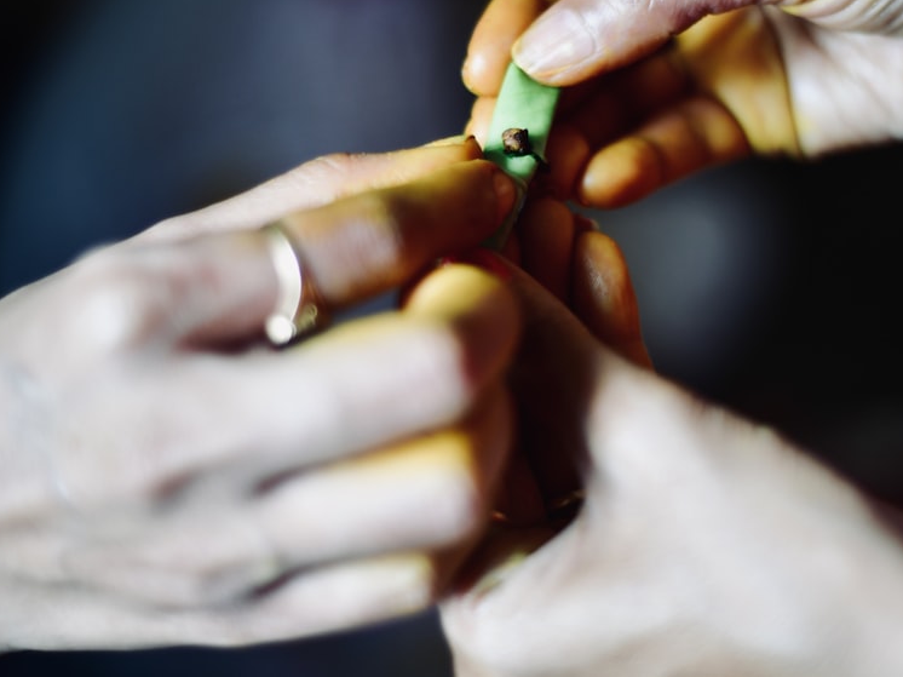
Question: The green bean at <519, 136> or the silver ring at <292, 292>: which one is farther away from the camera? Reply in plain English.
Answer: Comparing the silver ring at <292, 292> and the green bean at <519, 136>, the more distant object is the green bean.

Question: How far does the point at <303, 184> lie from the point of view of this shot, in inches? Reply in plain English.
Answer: The point at <303, 184> is at a depth of 8.6in.

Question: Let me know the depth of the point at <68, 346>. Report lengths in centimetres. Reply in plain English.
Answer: The point at <68, 346> has a depth from the camera of 17.5cm.

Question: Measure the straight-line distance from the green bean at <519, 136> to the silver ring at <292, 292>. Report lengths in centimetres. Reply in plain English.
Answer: The real-world distance between the green bean at <519, 136> and the silver ring at <292, 292> is approximately 9.5cm.

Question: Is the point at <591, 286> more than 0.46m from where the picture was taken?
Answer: no

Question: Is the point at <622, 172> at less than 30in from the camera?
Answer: yes

